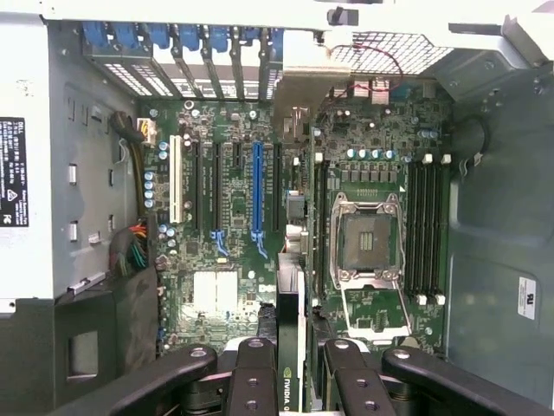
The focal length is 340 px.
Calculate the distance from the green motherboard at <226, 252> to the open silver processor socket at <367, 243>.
It comes to 5.8 inches.
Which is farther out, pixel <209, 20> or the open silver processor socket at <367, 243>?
The open silver processor socket at <367, 243> is more distant.
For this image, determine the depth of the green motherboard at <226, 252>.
Around 13.5 inches.
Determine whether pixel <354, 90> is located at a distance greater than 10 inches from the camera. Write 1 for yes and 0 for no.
1
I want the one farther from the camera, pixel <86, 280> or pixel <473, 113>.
Pixel <473, 113> is the more distant one.
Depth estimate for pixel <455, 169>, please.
14.1 inches.
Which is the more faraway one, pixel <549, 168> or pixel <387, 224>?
My answer is pixel <387, 224>.
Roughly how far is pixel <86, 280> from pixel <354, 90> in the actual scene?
Approximately 11.1 inches.
